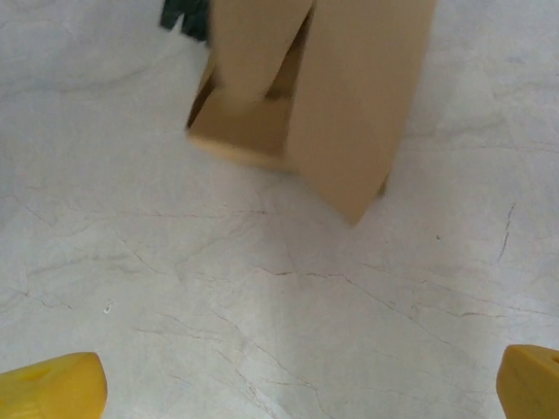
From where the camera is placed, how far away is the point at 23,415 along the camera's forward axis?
0.07 metres

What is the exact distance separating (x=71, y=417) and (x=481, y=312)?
10.68 inches

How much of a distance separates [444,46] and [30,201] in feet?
1.34

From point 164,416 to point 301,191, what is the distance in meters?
0.21

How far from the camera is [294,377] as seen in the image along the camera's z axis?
30.0 centimetres

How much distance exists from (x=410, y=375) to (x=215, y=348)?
149 millimetres

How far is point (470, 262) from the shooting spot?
0.945ft

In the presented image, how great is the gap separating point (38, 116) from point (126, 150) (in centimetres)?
11.9

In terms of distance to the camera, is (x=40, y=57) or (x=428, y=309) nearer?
(x=428, y=309)

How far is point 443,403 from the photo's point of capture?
27.0 cm

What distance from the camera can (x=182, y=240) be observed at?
1.151ft

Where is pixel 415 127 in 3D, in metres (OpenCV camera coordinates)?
(0.110, -0.066, 0.324)

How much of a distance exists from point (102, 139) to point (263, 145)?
0.19 meters

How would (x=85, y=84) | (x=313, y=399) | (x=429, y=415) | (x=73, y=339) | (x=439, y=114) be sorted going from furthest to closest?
1. (x=85, y=84)
2. (x=73, y=339)
3. (x=439, y=114)
4. (x=313, y=399)
5. (x=429, y=415)

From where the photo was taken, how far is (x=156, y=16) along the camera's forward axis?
421 millimetres

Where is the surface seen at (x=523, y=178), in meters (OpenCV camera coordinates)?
(0.181, -0.023, 0.293)

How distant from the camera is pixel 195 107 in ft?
1.04

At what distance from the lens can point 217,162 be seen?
0.36 m

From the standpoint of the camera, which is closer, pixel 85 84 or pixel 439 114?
pixel 439 114

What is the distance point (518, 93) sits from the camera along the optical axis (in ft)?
1.01

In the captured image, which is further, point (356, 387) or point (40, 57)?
point (40, 57)

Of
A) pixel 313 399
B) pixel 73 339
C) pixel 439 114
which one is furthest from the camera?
pixel 73 339

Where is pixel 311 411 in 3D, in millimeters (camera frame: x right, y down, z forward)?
(23, 148, 291)
